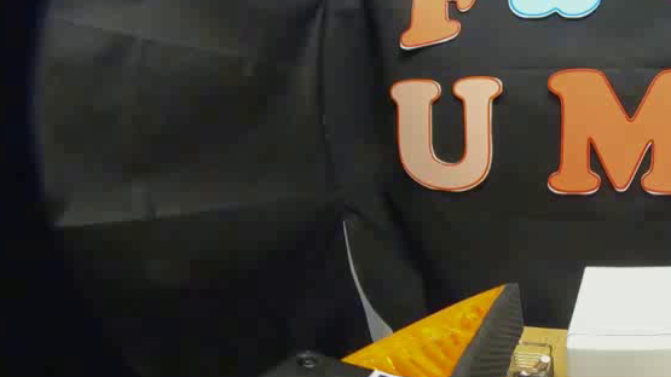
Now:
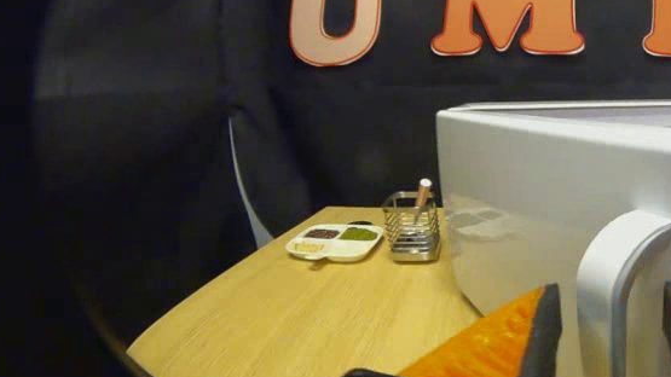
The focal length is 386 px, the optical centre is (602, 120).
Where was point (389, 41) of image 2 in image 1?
[504, 173]
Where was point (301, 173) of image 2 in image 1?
[417, 271]
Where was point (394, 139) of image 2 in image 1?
[510, 266]
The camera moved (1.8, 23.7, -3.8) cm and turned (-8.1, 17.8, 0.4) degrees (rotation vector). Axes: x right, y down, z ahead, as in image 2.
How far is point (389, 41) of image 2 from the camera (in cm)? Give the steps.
In image 1: (504, 173)
Lens distortion: too large to triangulate
Estimated depth: about 81.2 cm
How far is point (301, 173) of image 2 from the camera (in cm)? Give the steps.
In image 1: (417, 271)
Lens distortion: too large to triangulate
Estimated depth: about 80.6 cm
